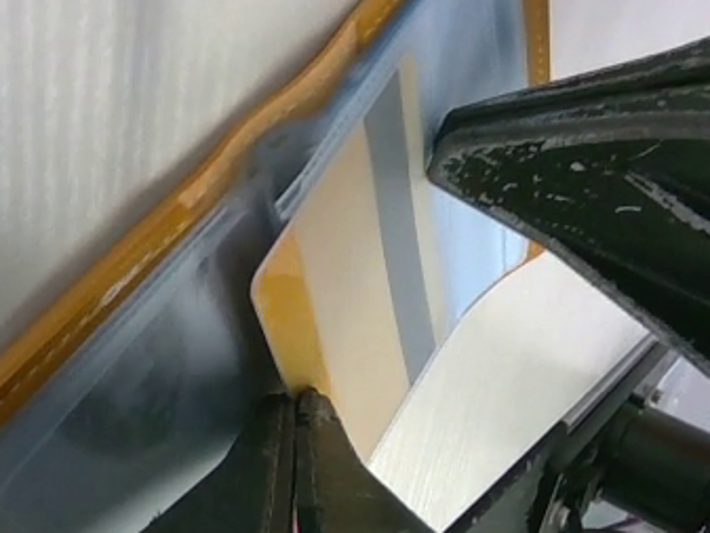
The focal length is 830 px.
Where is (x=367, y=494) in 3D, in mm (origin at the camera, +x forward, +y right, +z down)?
(96, 1, 27)

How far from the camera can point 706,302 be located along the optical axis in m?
0.160

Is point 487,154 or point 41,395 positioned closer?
point 41,395

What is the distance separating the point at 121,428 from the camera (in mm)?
116

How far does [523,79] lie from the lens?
18.8 centimetres

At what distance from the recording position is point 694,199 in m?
0.145

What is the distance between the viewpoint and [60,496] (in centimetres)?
11.1

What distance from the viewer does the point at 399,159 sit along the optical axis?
0.154 meters

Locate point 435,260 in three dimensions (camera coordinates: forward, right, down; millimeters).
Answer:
(188, 18, -1)

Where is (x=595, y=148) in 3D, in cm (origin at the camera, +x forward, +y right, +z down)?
(14.5, 4.1, -2.0)

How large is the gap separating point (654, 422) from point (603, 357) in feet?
0.221

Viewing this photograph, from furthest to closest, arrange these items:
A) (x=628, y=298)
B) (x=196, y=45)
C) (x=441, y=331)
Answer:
(x=441, y=331), (x=628, y=298), (x=196, y=45)

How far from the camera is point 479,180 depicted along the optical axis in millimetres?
159

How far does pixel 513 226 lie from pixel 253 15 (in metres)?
0.072

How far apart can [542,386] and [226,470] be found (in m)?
0.266

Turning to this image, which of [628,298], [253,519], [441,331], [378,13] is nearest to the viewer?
[253,519]

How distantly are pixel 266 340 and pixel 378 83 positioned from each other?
0.153 feet

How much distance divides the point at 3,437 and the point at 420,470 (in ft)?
0.577

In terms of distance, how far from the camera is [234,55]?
0.373 ft

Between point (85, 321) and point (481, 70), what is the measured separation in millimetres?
100

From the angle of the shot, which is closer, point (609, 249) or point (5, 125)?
point (5, 125)

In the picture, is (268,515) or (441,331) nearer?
(268,515)

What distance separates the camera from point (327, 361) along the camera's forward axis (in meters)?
0.154
